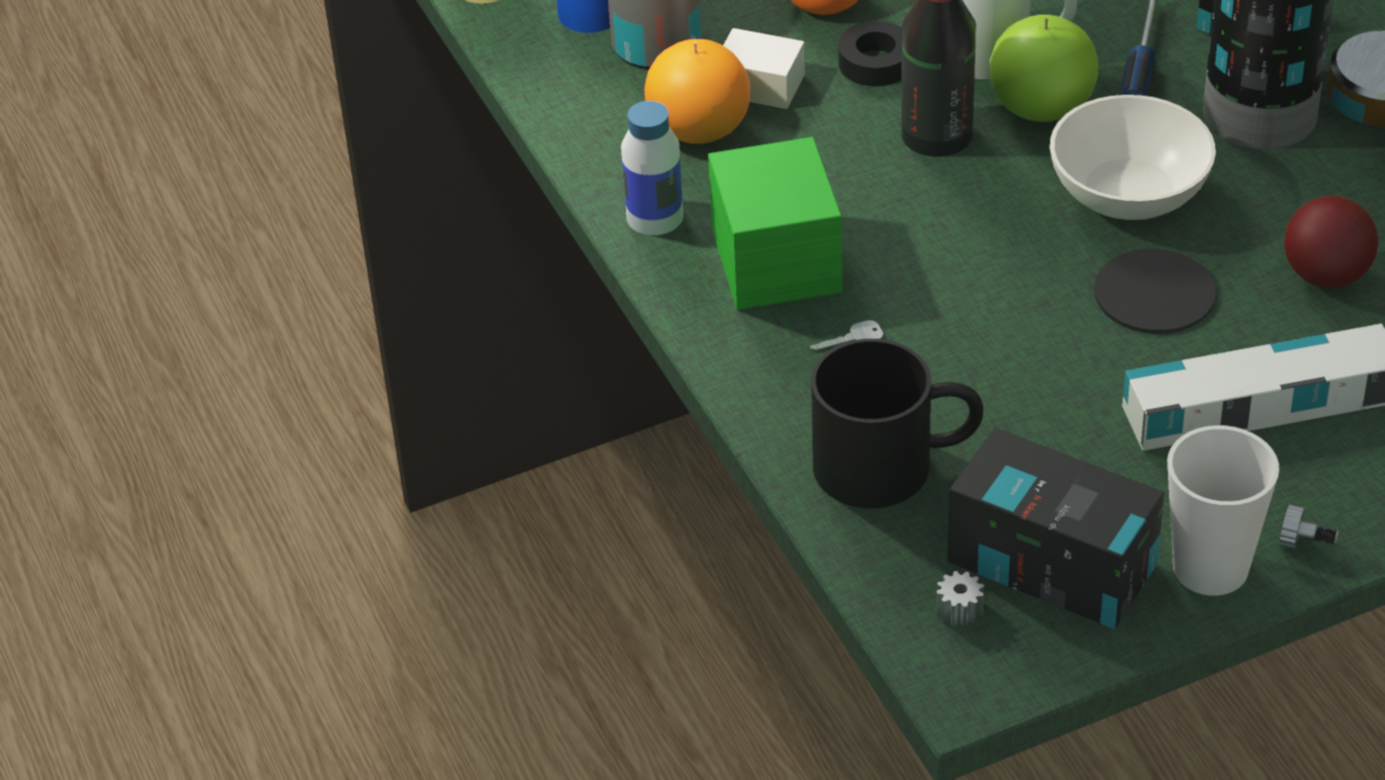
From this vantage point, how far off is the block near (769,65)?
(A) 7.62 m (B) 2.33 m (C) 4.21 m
B
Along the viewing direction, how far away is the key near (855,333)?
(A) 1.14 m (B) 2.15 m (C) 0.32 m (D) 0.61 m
B
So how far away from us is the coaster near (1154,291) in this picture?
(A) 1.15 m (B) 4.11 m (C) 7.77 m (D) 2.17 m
D
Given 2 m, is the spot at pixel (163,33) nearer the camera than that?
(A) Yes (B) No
B
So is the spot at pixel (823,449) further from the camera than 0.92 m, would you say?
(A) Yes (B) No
A
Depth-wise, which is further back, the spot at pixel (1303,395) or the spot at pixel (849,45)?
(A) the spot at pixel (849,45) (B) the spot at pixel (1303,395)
A
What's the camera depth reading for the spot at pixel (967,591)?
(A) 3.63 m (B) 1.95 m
B
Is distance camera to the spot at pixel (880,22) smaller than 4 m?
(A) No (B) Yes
B
